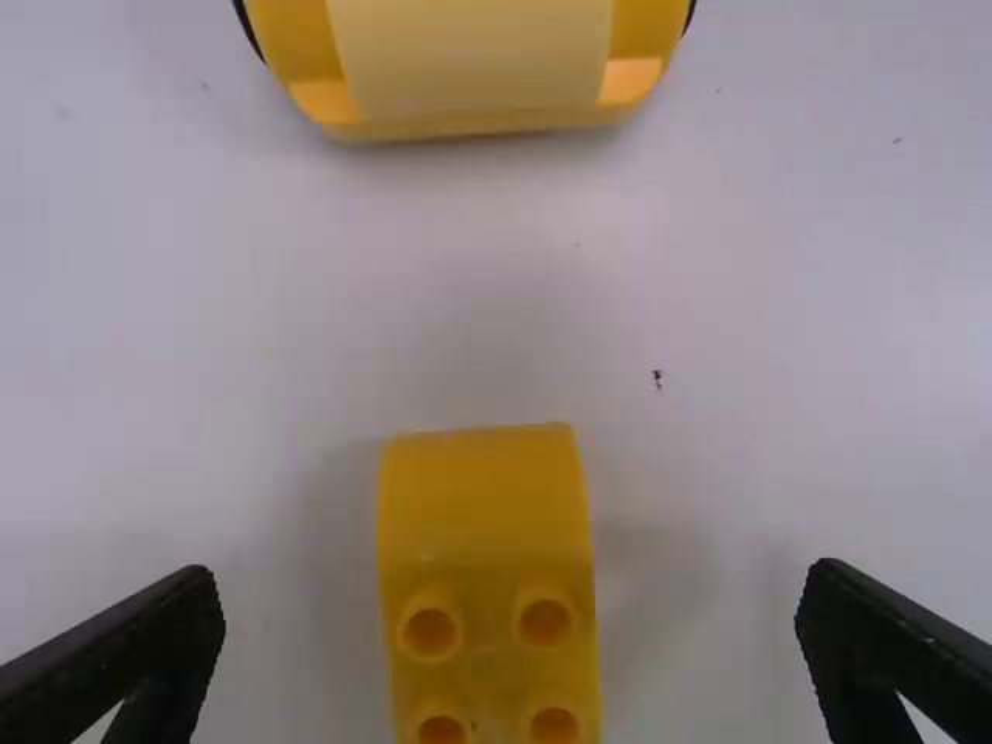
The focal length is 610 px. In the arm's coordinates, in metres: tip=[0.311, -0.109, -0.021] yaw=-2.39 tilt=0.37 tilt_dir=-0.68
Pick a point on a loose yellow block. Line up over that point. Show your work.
Loose yellow block: at (487, 557)
Going straight down, the gripper lands at: (512, 597)
Gap right in the image ≈ -0.002 m
Gap up in the image ≈ 0.011 m
Image right, in the arm's axes = (cos(yaw), sin(yaw)) = (cos(-2.39), sin(-2.39)) = (-0.731, -0.683)
Image up, in the arm's axes = (-sin(yaw), cos(yaw)) = (0.683, -0.731)
Move = gap right × image right + gap up × image up = -0.002 × (-0.731, -0.683) + 0.011 × (0.683, -0.731) = (0.009, -0.007) m
New position = tip + move = (0.311, -0.109) + (0.009, -0.007) = (0.320, -0.116) m
Length of the move = √(0.009² + (-0.007)²) = 0.011 m
Lined up before moving (within 0.02 m)? 0.011 < 0.02, so yes
